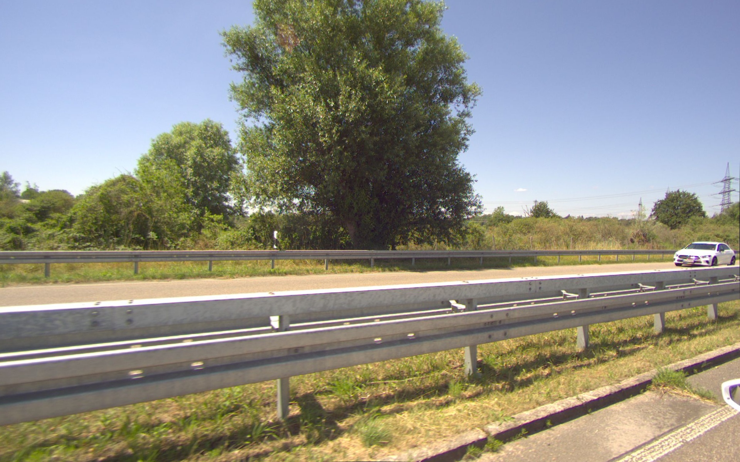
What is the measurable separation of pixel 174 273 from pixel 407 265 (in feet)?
27.3

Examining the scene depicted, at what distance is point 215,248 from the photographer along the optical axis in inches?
548

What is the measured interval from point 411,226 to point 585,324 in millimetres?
14584

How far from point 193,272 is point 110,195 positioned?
5686mm

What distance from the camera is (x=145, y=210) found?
1457 centimetres

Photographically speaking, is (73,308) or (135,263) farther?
(135,263)

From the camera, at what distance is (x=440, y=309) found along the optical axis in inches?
163

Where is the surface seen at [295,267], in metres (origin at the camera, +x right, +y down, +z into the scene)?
(-2.67, 1.12, 12.97)

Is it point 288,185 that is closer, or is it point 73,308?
point 73,308

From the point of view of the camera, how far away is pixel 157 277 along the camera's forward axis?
10.8m

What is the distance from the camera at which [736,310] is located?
698cm

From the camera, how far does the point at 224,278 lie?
1087 centimetres

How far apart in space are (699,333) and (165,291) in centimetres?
987

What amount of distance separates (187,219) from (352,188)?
24.5 feet

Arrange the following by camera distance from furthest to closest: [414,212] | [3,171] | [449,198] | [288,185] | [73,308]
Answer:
[3,171]
[449,198]
[414,212]
[288,185]
[73,308]

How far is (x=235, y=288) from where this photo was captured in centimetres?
936

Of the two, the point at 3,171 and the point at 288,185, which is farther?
the point at 3,171

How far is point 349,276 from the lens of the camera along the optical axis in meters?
11.8

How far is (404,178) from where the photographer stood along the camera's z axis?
18.6 metres

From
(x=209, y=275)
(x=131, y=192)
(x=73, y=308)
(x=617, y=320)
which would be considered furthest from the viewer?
(x=131, y=192)

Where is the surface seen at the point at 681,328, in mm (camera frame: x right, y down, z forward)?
(4786, 1420, 5875)

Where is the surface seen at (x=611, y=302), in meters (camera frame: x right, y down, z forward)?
(3.01, 0.83, 4.79)

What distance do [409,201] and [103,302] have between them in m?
13.6
